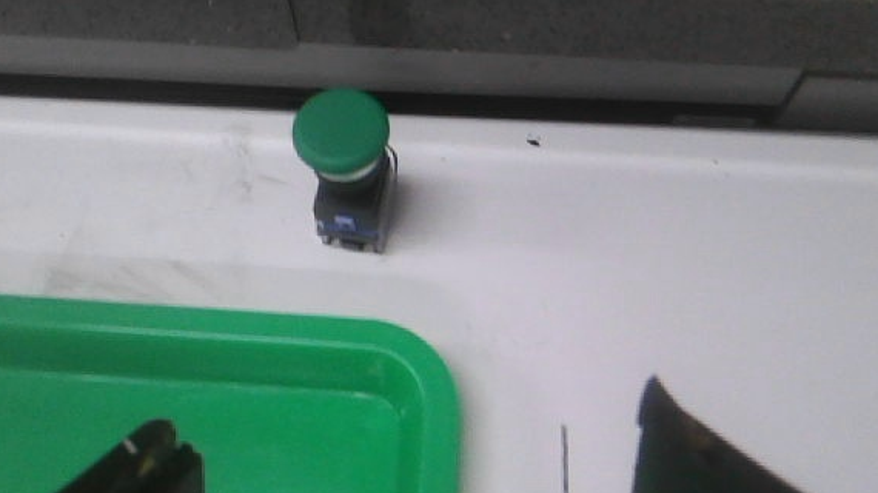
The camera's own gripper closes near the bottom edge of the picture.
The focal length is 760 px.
In the wrist image, what vertical offset does the green button have from the end effector's pointing axis in inches?
The gripper's vertical error to the green button, expressed in its own frame, is 0.7 in up.
In 3D, how far are the fingertips from the green tray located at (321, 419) in inches?
The green tray is located 8.2 in from the end effector's fingertips.
State whether the green button appears left or right of the gripper.
Compared with the jaws, the green button is off to the left.
